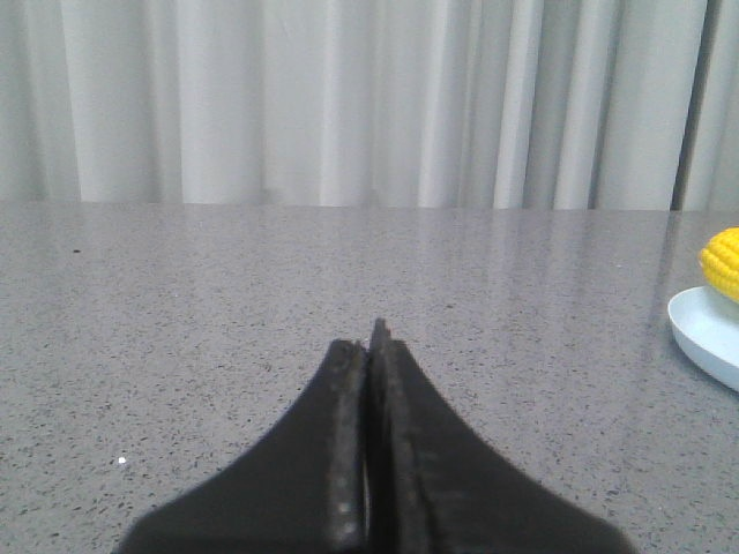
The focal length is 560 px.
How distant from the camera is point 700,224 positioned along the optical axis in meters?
0.707

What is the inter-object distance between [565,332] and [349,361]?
12.67 inches

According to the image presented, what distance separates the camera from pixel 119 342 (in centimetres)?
36.9

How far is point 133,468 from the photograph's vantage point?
0.832 feet

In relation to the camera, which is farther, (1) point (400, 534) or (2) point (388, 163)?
(2) point (388, 163)

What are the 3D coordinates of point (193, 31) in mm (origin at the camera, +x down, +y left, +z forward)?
(-262, 211, 679)

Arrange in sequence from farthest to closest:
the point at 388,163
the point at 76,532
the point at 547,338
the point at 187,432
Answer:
the point at 388,163, the point at 547,338, the point at 187,432, the point at 76,532

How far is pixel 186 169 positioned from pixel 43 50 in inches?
8.55

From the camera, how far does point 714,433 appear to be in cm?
28.8

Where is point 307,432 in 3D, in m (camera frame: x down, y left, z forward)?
(0.026, 0.009, 0.081)

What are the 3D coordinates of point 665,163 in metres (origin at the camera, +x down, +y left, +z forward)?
(-0.118, -0.395, 0.764)

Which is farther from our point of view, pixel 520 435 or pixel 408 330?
pixel 408 330

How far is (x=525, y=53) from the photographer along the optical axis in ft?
2.325

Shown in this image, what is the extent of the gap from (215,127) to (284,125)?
0.286 ft

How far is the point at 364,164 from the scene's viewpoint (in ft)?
2.479

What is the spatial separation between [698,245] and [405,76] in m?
0.393

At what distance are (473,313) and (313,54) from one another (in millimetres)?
431

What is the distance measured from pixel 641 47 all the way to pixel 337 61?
15.45 inches

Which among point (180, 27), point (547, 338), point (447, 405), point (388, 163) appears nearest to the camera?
point (447, 405)

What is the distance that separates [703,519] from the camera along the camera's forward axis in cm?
23.1

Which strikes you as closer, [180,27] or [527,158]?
[180,27]

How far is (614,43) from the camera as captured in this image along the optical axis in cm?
73.9

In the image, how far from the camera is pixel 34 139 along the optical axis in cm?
73.7
